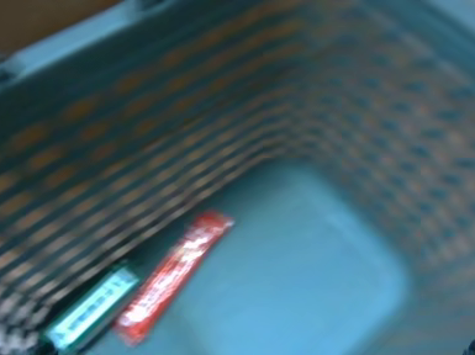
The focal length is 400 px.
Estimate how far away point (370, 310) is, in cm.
42.4
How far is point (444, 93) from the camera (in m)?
0.26
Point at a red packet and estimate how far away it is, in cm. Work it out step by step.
Position in the image: (165, 282)
Opposite edges: (123, 338), (218, 214)
Apparent size = √((218 - 123)² + (338 - 214)²) = 156 px
Real size ≈ 16.6 cm
Depth = focal length · real size / apparent size = 400 · 16.6 / 156 = 42.6 cm
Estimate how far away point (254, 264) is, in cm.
44.5
